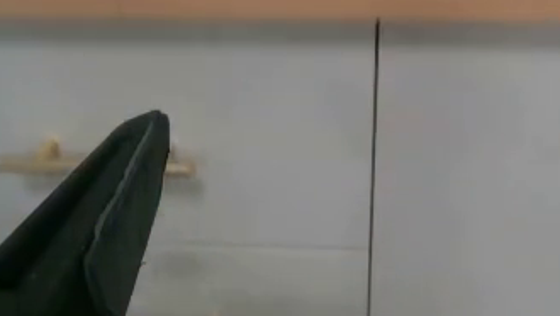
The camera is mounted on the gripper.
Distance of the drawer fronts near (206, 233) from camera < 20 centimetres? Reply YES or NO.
NO.

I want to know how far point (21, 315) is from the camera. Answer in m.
0.074 metres.

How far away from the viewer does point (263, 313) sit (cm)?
62.6 centimetres.

